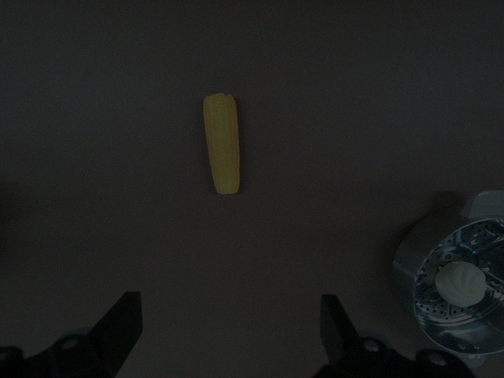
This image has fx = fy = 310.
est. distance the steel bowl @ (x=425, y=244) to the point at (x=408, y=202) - 3.1 inches
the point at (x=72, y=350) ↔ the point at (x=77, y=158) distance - 18.7 inches
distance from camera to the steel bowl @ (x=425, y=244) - 19.0 inches
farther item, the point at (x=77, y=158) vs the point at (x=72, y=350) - the point at (x=77, y=158)
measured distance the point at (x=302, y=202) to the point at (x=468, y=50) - 14.0 inches
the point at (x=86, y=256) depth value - 21.1 inches
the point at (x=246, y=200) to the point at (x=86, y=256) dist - 11.9 inches
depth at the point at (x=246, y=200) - 20.5 inches
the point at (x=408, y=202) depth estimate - 20.8 inches
